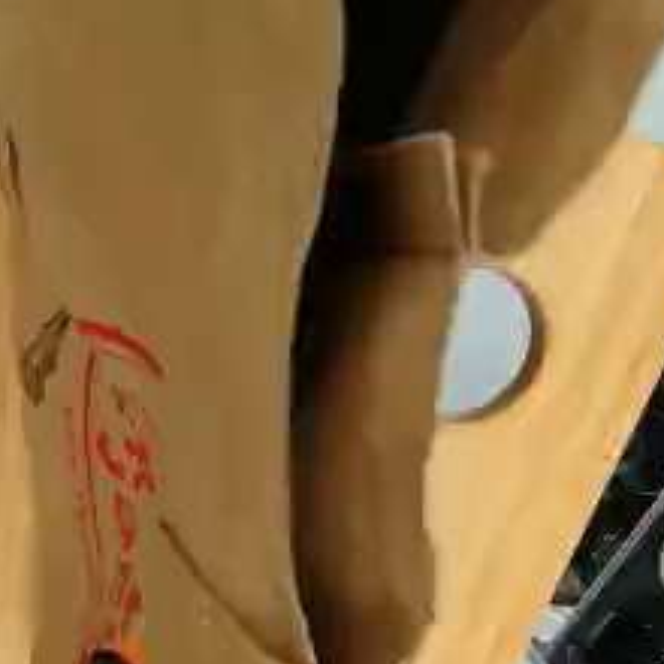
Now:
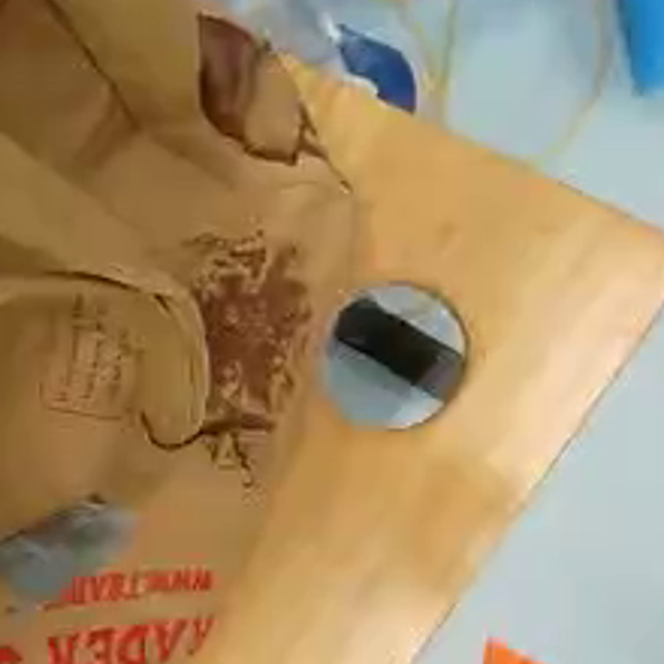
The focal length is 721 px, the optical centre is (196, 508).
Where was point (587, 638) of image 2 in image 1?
hidden
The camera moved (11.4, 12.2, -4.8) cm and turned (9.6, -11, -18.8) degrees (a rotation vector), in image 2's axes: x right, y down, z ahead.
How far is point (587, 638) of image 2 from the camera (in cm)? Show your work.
Match in image 1: hidden, so can't triangulate
Estimated depth ≈ 102.5 cm
